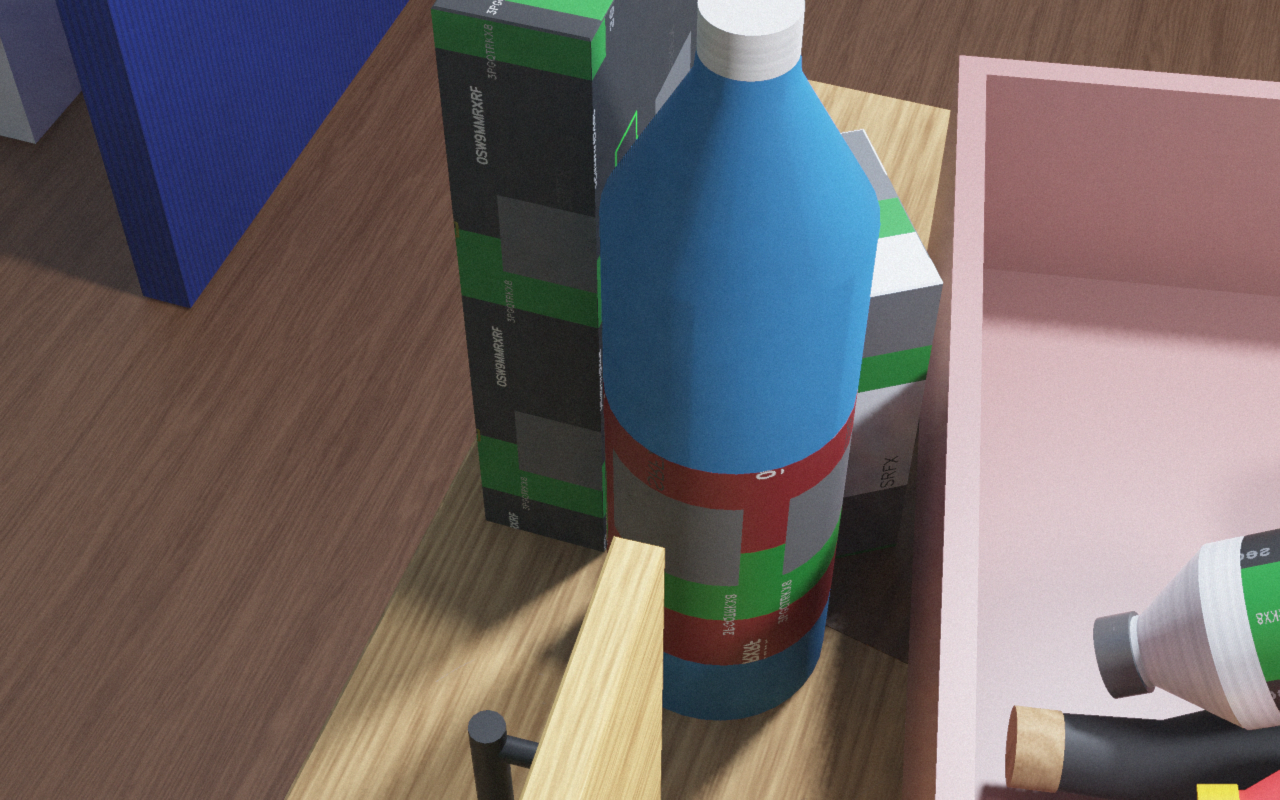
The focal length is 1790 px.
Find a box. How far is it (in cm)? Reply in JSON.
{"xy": [538, 227], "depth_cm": 62.8}
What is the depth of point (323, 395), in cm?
178.9
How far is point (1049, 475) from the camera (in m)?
0.786
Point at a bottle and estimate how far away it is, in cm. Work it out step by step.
Pixel: (736, 357)
Opposite edges: (603, 360), (861, 360)
Size in pixels = 861 − 603 = 258 px
Real size ≈ 8.4 cm
Distance from the camera = focal length × real size / size in pixels = 1790 × 8.4 / 258 = 58.3 cm
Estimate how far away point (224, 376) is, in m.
1.806
